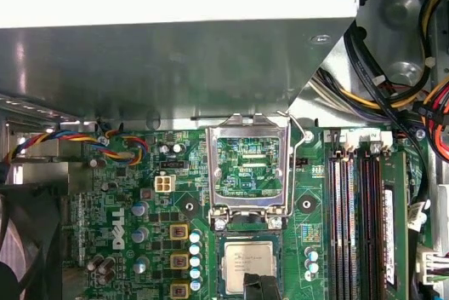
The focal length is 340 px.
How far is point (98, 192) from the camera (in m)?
0.218
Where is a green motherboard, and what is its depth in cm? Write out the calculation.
Pixel: (145, 243)
Edges: (68, 246), (405, 222)
Size in the image = √((405 - 68)² + (246 - 222)²) = 338 px
Real size ≈ 20.5 cm
Depth = focal length × real size / size in the image = 340 × 20.5 / 338 = 20.6 cm
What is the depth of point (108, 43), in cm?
9.0
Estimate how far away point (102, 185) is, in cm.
20.7
